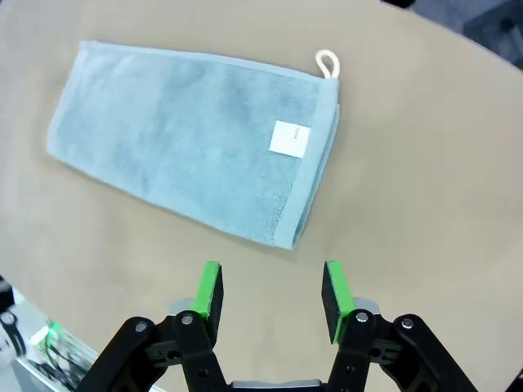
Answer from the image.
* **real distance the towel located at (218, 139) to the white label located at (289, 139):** 7.5 cm
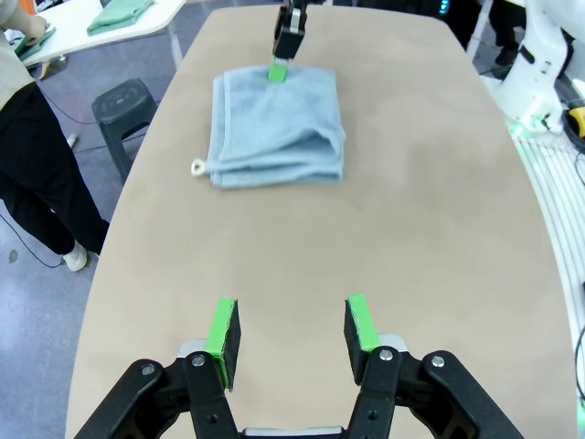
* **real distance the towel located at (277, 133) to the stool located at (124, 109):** 113.0 cm
